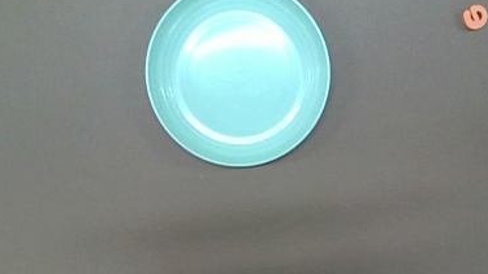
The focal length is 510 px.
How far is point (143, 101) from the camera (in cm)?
56.5
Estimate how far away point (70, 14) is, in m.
0.544
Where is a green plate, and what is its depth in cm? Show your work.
Location: (236, 70)
Edges: (145, 72), (331, 72)
Size in pixels = 331 - 145 = 186 px
Real size ≈ 19.8 cm
Depth = focal length · real size / size in pixels = 510 · 19.8 / 186 = 54.3 cm
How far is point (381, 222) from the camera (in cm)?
59.8
